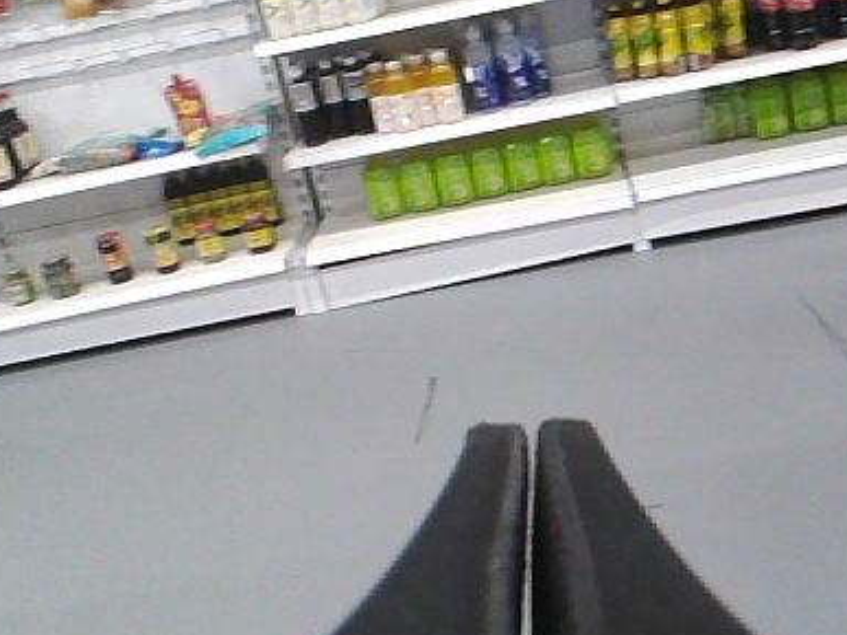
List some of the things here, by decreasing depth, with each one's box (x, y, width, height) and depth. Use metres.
1. green bottle: [749, 79, 43, 61]; 2.970 m
2. green bottle: [788, 70, 44, 61]; 2.961 m
3. white store shelf: [302, 177, 331, 90]; 2.844 m

